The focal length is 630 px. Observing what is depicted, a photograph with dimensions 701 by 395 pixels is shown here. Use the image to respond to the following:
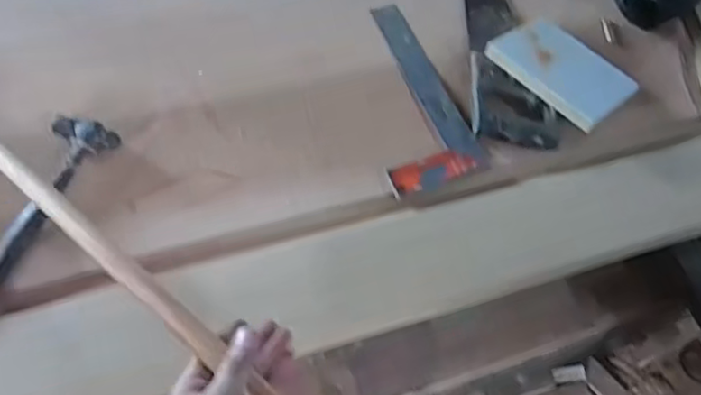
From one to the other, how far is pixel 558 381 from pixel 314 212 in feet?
3.32

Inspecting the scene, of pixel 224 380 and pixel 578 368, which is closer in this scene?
pixel 224 380

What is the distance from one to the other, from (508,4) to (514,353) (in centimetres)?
50.7

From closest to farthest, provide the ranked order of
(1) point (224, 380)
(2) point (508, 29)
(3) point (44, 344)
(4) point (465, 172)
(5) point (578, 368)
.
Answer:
(1) point (224, 380) < (3) point (44, 344) < (4) point (465, 172) < (2) point (508, 29) < (5) point (578, 368)

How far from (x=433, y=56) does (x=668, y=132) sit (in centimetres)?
33.7

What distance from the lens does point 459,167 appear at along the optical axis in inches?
30.00

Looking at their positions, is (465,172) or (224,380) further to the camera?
(465,172)

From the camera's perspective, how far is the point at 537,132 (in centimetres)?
76.3

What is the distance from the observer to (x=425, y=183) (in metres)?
0.75

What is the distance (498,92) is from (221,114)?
0.36m

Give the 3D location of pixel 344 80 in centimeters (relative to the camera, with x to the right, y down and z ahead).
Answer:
(-0.6, -15.8, 84.4)

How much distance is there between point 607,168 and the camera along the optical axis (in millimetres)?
750

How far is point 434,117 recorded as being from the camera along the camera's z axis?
80.7 centimetres

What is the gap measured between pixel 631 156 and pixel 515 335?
269 millimetres

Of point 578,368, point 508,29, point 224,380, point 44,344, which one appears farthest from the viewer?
point 578,368

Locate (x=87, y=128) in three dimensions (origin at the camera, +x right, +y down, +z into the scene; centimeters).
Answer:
(-30.1, -8.2, 77.7)

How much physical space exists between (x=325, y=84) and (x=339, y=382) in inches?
14.81

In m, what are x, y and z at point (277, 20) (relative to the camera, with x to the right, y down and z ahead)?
(-0.103, -0.258, 0.919)

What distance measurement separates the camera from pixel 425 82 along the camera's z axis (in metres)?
0.84

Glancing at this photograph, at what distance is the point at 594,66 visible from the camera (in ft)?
2.68

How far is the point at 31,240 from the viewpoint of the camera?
714 millimetres

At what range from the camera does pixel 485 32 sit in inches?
34.29

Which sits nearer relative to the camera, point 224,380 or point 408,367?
point 224,380
